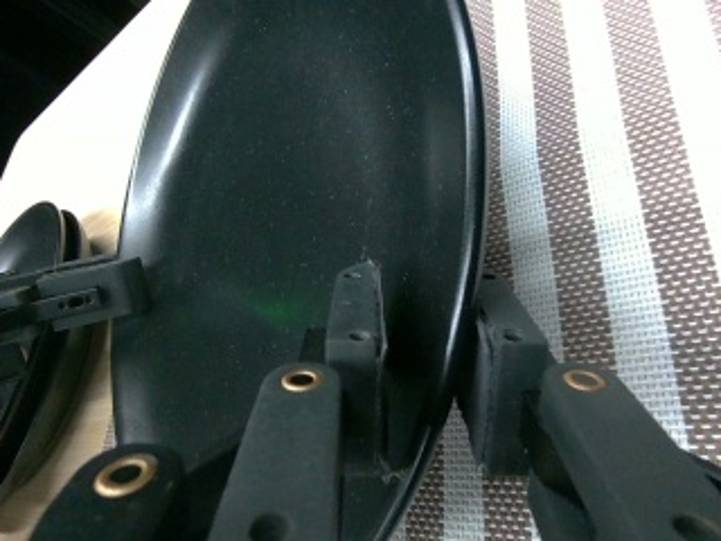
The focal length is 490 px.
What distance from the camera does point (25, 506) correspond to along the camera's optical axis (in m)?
0.283

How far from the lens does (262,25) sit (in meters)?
0.198

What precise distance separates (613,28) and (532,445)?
0.124m

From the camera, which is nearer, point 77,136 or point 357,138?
point 357,138

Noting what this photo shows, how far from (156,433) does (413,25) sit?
17.7 centimetres

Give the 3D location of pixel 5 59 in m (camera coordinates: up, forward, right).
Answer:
(0.590, 1.385, -0.991)

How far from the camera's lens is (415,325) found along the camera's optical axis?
9.0cm

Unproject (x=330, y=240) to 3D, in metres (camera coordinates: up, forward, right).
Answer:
(0.010, 0.156, -0.009)

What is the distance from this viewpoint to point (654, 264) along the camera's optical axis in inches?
4.29

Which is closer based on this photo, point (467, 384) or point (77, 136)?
point (467, 384)

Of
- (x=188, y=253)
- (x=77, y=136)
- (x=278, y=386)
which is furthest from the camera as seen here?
(x=77, y=136)

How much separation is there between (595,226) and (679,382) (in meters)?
0.041

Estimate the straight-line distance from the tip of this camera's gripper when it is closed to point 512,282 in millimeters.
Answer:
35

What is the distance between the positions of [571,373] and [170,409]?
0.571ft

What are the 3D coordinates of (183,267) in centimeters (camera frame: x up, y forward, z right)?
(0.2, 22.1, -7.9)

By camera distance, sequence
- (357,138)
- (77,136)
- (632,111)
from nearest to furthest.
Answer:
(632,111), (357,138), (77,136)

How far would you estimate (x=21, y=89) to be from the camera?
1410mm

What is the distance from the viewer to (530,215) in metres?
0.134

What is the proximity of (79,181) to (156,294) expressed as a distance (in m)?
0.271

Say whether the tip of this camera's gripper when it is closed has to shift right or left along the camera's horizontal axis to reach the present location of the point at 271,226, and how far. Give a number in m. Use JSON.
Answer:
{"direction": "left", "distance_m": 0.045}

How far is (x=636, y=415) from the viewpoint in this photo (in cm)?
6.0

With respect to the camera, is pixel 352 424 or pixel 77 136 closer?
pixel 352 424

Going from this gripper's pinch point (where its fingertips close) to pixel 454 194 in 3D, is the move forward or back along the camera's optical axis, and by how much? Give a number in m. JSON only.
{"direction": "back", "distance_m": 0.028}

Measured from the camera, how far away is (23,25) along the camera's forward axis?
1403 mm

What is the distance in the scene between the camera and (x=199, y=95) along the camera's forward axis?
22.7 centimetres

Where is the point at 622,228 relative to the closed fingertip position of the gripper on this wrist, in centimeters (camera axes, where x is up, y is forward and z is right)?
(1.6, 0.4, 5.2)

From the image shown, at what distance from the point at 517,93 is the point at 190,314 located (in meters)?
0.154
